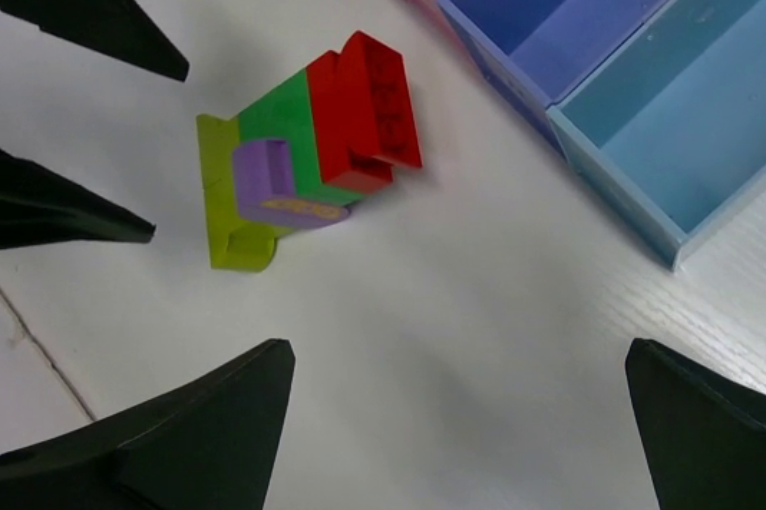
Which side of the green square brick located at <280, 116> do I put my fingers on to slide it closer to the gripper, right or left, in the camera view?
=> left
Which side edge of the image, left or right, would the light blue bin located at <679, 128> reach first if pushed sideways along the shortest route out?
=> right
